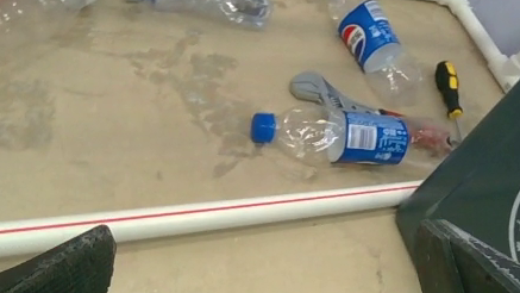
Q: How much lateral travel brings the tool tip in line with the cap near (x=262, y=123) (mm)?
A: left: 31
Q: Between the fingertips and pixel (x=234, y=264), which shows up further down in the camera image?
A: pixel (x=234, y=264)
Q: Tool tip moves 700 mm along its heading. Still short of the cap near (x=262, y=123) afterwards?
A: nope
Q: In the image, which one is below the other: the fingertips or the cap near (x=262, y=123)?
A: the fingertips
